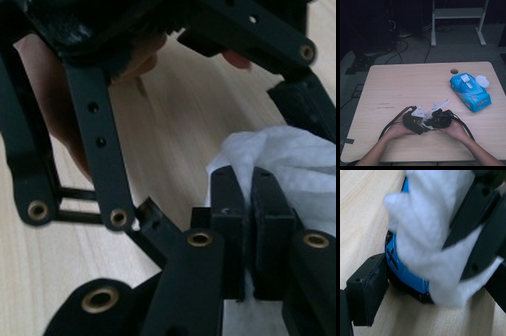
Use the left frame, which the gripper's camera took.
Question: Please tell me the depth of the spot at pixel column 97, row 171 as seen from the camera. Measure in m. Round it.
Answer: Approximately 0.10 m.

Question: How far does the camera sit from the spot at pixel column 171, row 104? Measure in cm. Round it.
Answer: Approximately 18 cm.

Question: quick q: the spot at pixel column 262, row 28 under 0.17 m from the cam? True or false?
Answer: True.

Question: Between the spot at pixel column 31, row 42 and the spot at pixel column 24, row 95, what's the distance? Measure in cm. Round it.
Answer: Approximately 2 cm.

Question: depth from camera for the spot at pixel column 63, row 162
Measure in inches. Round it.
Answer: Approximately 7 in.

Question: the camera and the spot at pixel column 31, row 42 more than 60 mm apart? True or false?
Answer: True.

